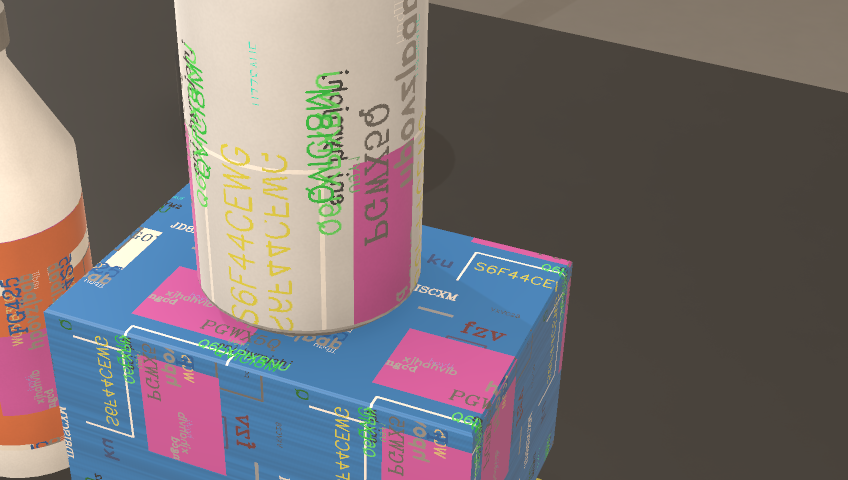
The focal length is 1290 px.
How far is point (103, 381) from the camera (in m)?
0.38
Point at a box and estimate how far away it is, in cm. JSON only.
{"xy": [309, 395], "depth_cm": 34.6}
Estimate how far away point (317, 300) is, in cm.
35.1
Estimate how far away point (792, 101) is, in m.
0.84
